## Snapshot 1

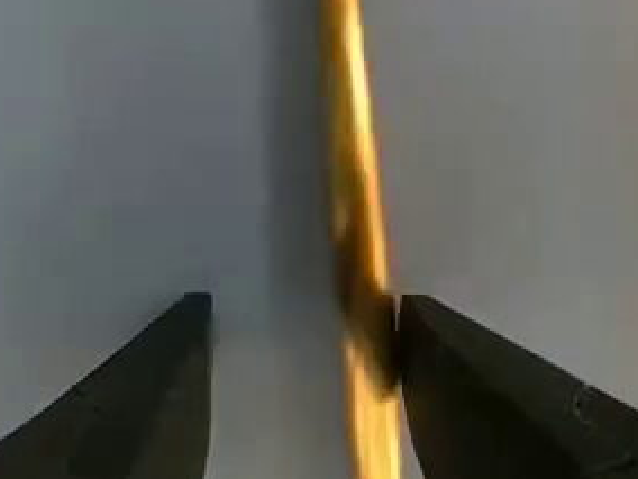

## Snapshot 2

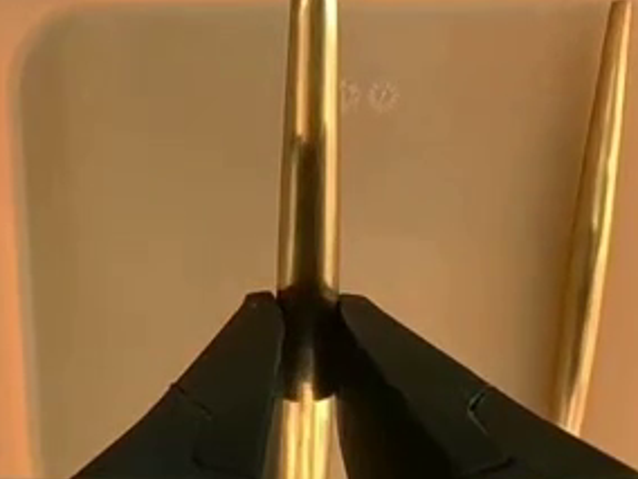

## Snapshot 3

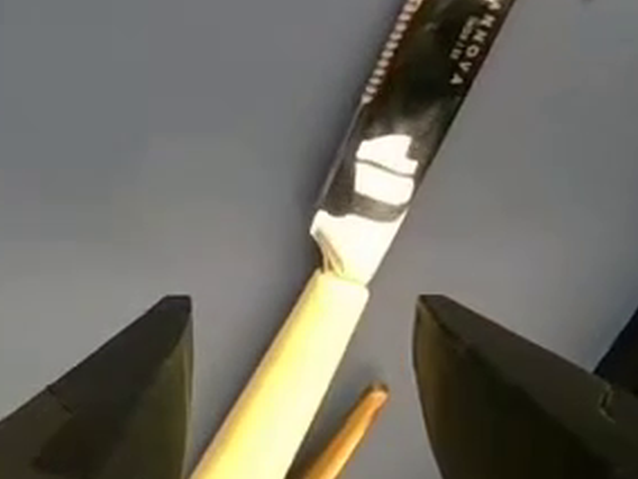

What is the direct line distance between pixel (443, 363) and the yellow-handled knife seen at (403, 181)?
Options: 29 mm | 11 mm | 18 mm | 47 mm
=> 47 mm
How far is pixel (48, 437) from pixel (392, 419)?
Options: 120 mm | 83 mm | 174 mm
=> 120 mm
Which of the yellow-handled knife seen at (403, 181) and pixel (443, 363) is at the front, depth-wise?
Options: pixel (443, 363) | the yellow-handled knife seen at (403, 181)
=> pixel (443, 363)
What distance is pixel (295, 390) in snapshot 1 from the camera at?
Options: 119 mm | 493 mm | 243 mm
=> 119 mm
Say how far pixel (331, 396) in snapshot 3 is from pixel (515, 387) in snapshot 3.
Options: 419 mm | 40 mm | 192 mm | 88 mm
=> 88 mm
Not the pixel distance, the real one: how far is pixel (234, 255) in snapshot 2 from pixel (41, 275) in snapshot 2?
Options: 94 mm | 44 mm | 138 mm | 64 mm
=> 44 mm
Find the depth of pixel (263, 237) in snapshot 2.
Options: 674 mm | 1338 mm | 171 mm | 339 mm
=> 171 mm
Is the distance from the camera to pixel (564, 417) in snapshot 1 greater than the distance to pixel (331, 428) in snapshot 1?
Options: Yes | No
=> No
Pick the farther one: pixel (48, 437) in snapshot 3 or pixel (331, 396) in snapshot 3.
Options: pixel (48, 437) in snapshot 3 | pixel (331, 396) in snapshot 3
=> pixel (331, 396) in snapshot 3
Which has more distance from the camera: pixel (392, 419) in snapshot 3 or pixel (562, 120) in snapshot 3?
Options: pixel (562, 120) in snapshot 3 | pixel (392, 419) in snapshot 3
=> pixel (392, 419) in snapshot 3
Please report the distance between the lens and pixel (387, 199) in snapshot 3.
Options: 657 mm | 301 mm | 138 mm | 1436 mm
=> 138 mm
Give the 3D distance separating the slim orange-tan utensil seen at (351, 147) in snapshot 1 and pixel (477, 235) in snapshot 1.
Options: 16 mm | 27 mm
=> 27 mm
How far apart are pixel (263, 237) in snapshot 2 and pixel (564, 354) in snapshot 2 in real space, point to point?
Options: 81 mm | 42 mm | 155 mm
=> 81 mm
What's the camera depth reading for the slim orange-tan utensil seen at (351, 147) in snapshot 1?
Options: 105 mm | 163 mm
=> 105 mm
